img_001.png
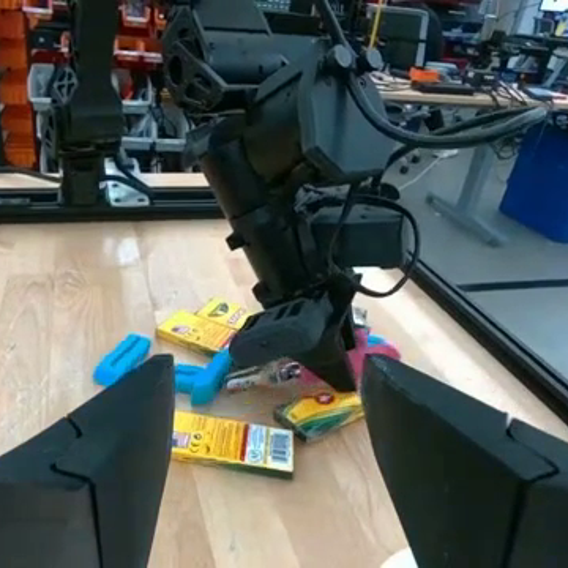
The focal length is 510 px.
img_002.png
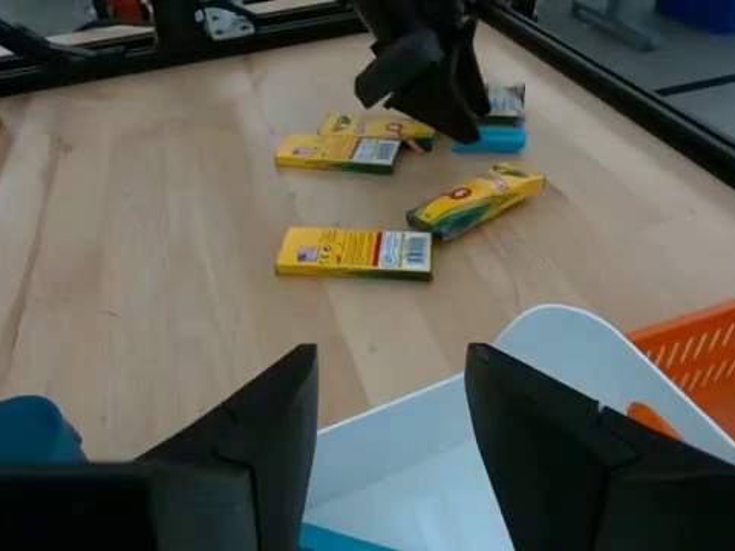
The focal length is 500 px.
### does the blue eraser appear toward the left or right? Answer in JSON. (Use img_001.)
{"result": "left"}

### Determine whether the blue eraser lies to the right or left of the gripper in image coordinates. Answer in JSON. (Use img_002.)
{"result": "right"}

